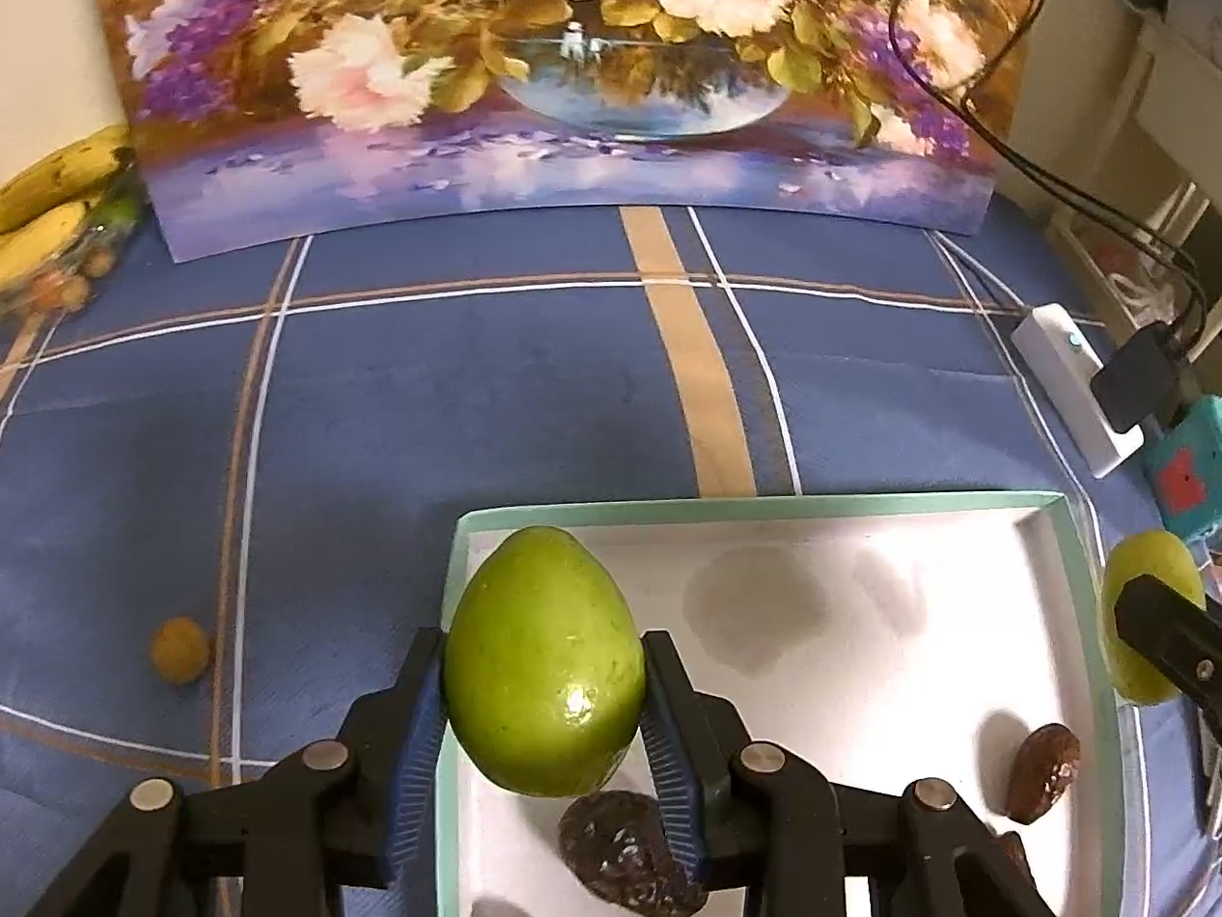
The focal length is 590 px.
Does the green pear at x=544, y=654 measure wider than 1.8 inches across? No
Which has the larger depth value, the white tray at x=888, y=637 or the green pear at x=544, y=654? I think the white tray.
